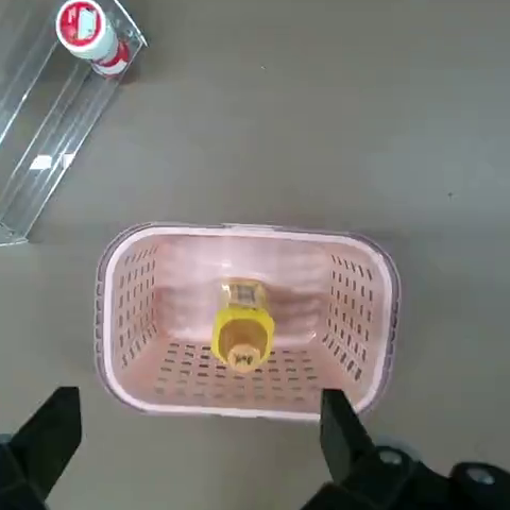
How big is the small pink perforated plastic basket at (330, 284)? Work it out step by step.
Actual size ≈ 29.9 cm
Edge pixels: (95, 313), (395, 328)
Size in the image = √((395 − 95)² + (328 − 313)²) = 300 px
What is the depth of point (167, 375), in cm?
48.9
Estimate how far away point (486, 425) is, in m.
0.607
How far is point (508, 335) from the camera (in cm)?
58.5
